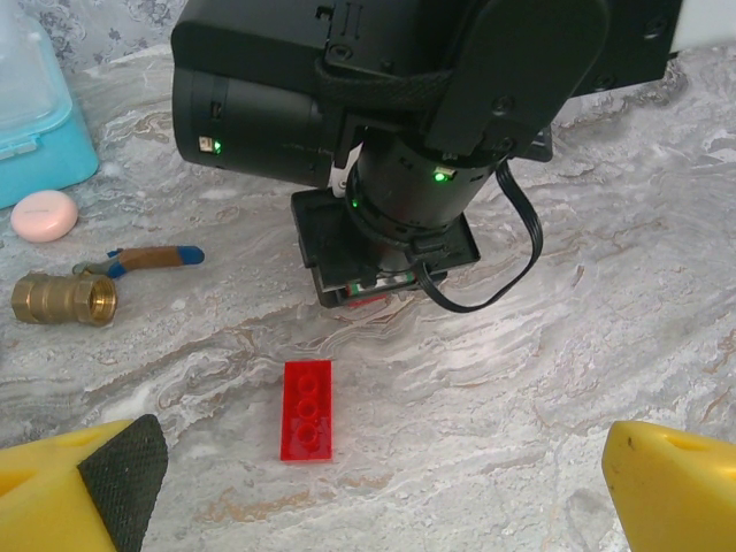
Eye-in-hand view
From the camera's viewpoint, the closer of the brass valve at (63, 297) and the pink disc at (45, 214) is the brass valve.
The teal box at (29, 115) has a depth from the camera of fourteen inches.
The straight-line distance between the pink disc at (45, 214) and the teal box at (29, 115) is three inches.
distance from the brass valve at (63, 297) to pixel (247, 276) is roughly five inches
